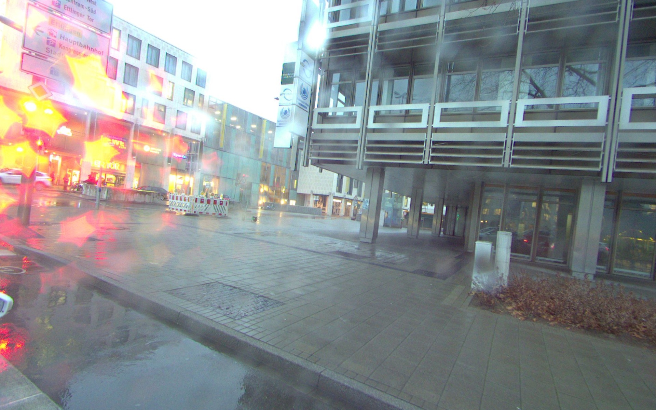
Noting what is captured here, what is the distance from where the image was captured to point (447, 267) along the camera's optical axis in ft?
32.9

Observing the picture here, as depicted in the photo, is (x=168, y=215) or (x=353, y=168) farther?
(x=168, y=215)

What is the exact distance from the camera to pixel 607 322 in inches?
223

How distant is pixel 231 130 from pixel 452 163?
57.0 metres

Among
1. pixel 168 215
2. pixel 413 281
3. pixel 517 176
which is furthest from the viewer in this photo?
pixel 168 215

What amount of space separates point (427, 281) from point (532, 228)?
8586mm

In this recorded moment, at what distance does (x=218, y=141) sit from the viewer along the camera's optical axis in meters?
59.9

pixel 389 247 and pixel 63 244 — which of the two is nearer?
pixel 63 244

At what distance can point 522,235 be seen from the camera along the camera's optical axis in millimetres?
13957

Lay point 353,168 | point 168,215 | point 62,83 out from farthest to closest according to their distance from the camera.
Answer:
point 168,215
point 353,168
point 62,83

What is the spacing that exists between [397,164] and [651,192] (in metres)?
9.03

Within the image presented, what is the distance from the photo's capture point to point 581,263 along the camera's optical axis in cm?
1073

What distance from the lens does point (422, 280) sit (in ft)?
24.9

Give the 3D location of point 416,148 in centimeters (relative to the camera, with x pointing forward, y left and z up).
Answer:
(1294, -334, 241)

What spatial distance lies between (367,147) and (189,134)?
45724 millimetres

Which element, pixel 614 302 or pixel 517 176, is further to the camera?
pixel 517 176

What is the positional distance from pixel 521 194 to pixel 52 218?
19.4 meters

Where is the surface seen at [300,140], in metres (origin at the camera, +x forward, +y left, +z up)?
(16.55, 1.41, 3.47)

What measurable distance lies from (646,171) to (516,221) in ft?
17.7

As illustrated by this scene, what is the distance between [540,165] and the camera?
1022cm

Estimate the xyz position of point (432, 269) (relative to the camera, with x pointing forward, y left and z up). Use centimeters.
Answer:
(954, -292, -149)

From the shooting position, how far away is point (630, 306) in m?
5.87

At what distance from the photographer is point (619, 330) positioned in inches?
202
